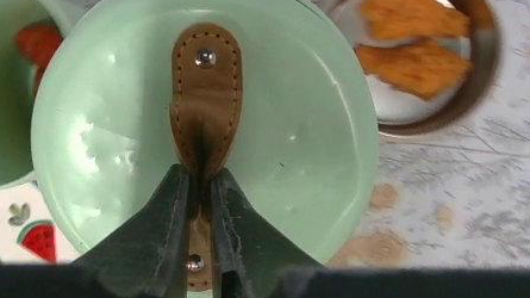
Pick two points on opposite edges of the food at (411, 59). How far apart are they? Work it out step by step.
Physical size ≈ 3.5 cm
Endpoints: (396, 88), (422, 40)
Size in the image = √((422 − 396)² + (88 − 40)²) = 55 px
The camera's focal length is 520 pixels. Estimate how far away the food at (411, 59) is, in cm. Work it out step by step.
Depth = focal length × physical size ÷ size in the image = 520 × 3.5 ÷ 55 = 33.1 cm
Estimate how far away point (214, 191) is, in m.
0.119
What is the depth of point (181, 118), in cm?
13.1
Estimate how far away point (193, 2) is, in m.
0.142
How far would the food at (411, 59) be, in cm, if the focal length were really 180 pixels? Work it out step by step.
Depth = focal length × physical size ÷ size in the image = 180 × 3.5 ÷ 55 = 11.5 cm
